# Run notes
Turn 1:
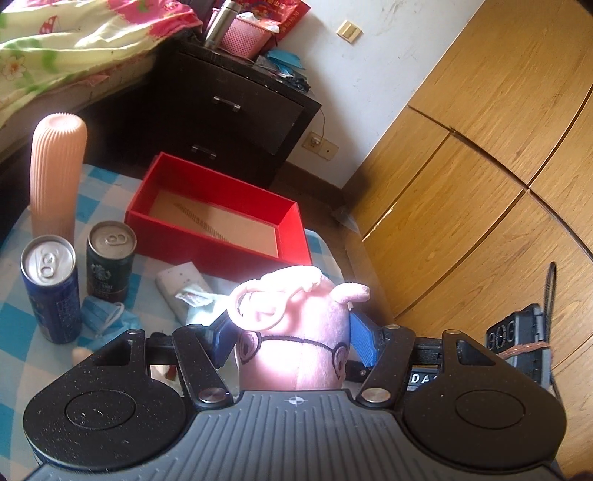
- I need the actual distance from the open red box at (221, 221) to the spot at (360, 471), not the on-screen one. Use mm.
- 492 millimeters
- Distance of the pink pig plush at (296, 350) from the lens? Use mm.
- 114 millimeters
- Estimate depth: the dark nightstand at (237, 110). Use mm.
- 774 millimeters
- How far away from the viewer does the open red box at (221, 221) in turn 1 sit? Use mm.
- 497 millimeters
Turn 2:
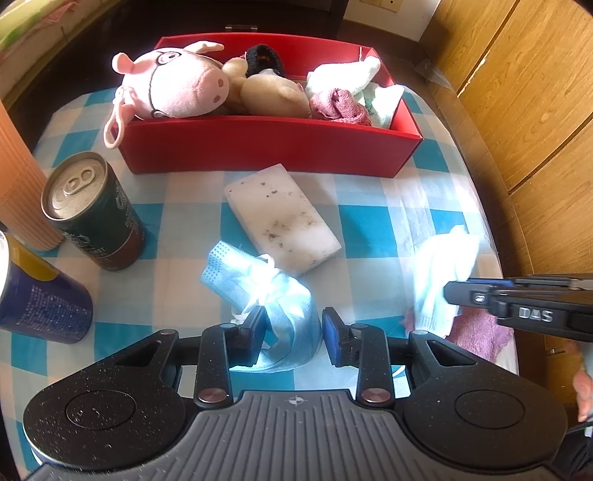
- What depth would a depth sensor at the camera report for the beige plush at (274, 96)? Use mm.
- 217 millimeters
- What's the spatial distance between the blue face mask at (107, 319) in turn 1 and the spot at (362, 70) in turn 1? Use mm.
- 1325 millimeters
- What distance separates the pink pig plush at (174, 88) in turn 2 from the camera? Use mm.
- 159 millimeters
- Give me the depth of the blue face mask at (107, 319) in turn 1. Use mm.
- 239 millimeters
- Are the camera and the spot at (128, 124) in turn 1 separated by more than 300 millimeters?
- Yes
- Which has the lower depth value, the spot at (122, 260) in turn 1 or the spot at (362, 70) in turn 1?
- The spot at (122, 260) in turn 1
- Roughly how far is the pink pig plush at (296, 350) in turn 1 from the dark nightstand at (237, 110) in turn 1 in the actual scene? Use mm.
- 835 millimeters
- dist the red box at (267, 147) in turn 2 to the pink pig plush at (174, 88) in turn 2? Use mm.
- 100 millimeters
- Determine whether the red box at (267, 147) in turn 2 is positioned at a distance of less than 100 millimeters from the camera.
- No
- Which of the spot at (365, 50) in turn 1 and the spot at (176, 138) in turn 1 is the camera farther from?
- The spot at (365, 50) in turn 1
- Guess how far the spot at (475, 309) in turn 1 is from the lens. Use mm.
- 603 millimeters
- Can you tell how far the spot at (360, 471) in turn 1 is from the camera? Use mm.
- 37 millimeters
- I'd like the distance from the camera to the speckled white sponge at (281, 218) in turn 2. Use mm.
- 227 millimeters
